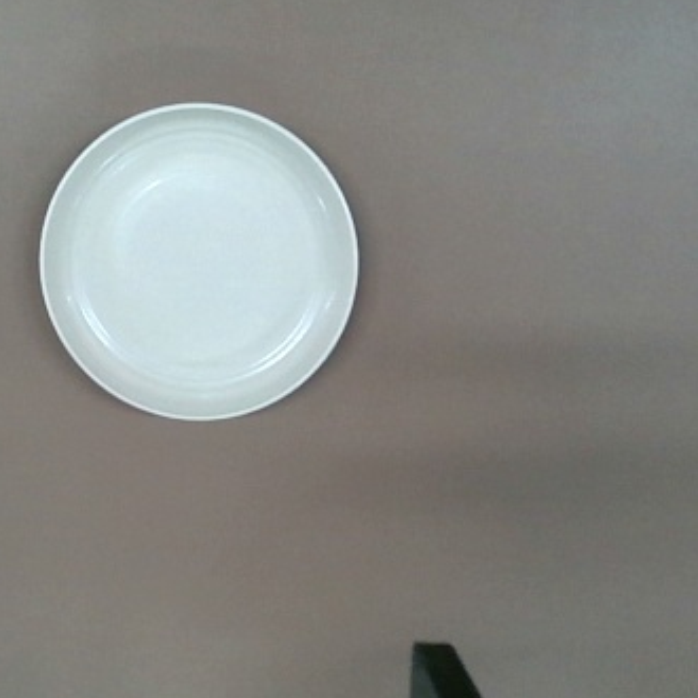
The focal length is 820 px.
The estimated width of the beige plate at (199,261) is 199 millimeters.
As far as I can tell, the beige plate at (199,261) is 529 millimeters from the camera.
